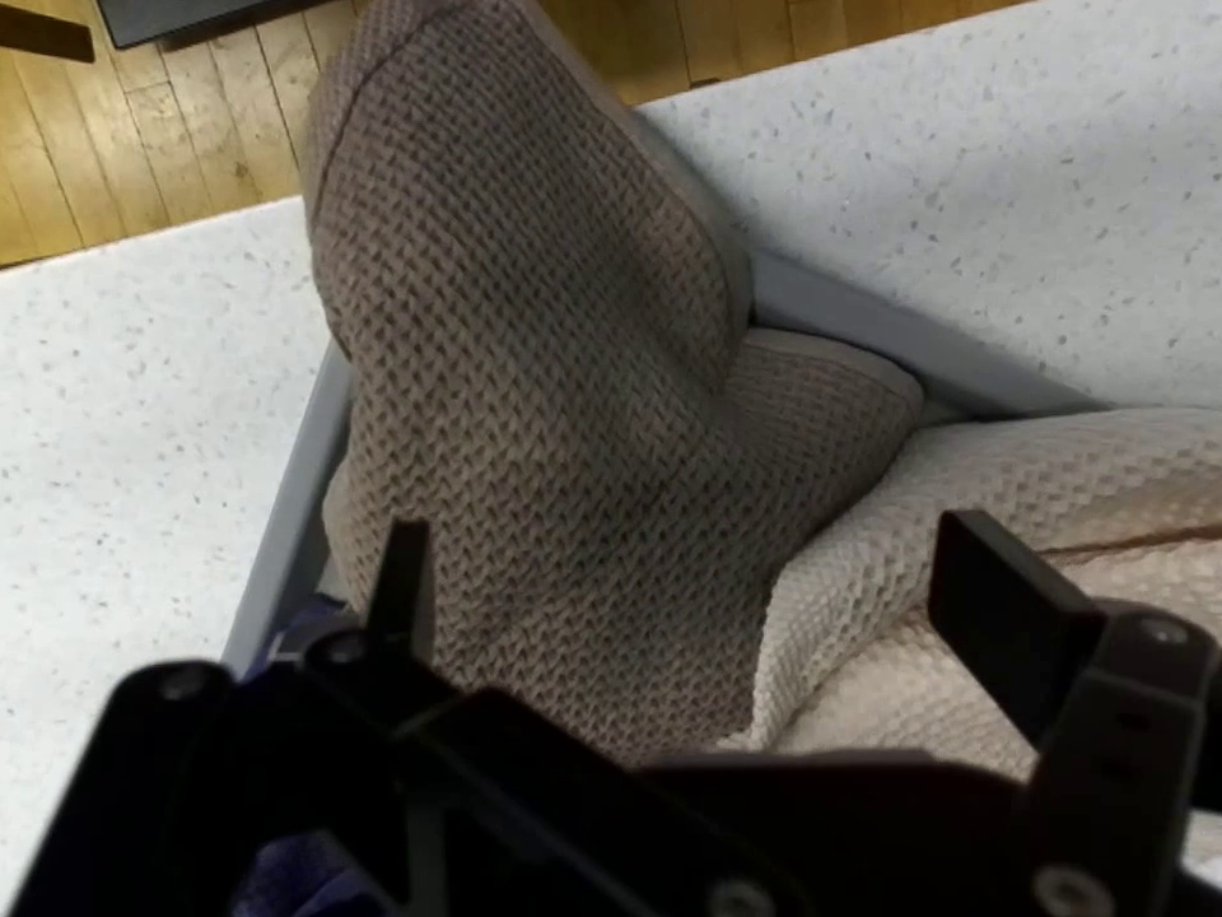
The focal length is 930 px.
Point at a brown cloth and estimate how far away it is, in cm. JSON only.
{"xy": [628, 443], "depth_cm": 22.2}
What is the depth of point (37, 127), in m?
1.133
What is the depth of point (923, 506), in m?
0.233
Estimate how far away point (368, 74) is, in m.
0.228
